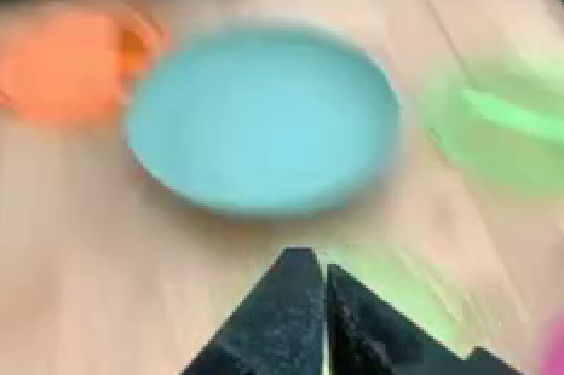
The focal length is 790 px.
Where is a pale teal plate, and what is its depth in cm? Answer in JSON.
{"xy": [265, 114], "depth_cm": 58.6}
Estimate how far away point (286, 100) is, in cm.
59.5
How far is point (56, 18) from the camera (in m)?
0.69
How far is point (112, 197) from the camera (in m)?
0.55
